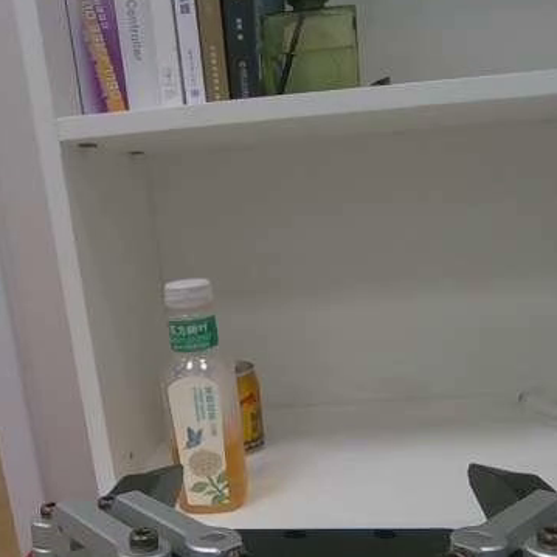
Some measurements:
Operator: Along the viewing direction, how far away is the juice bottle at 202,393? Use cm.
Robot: 50.8
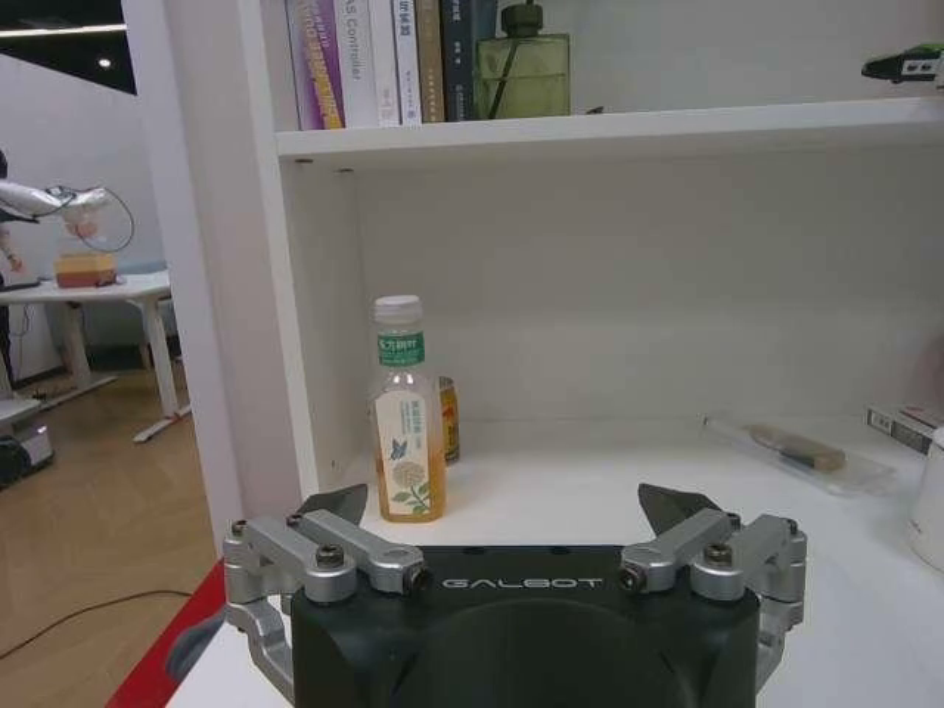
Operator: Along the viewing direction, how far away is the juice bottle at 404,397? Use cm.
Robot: 49.7
